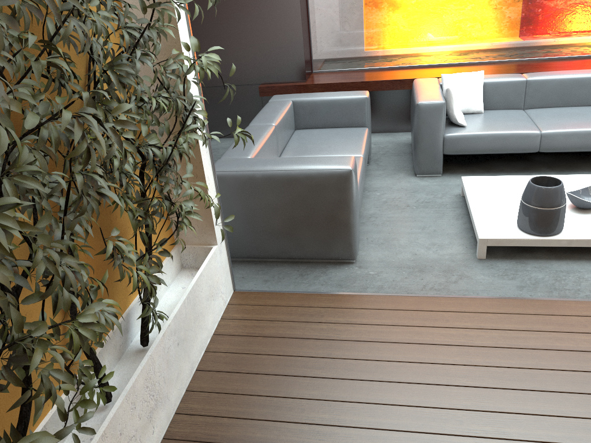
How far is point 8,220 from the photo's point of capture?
94 cm

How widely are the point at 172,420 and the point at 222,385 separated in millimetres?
279

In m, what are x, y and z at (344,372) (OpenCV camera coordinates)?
(0.23, 0.72, 2.43)

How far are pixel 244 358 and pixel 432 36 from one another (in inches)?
172

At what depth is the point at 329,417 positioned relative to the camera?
7.21 feet

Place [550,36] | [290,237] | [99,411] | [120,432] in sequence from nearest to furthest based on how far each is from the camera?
1. [120,432]
2. [99,411]
3. [290,237]
4. [550,36]

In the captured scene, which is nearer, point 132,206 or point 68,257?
point 68,257

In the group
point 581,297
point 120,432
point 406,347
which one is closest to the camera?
point 120,432

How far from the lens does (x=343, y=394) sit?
7.56ft

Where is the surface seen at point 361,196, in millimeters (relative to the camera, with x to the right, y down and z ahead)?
(455, -173, 3522)

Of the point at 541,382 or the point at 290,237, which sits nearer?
the point at 541,382

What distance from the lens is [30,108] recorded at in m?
1.58

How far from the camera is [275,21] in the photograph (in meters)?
5.30

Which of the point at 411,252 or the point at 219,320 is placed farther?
the point at 411,252

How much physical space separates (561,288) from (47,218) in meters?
2.70

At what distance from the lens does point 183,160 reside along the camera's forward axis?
8.68 feet

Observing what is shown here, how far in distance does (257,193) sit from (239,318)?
0.78 m

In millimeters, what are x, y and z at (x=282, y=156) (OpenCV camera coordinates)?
(-105, -530, 4145)

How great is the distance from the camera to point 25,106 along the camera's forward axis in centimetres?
158

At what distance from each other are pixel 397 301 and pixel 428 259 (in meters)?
0.52

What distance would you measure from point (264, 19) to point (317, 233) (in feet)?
10.0

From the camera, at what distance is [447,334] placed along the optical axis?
2603 millimetres

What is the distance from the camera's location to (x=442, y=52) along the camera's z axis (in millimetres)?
5612
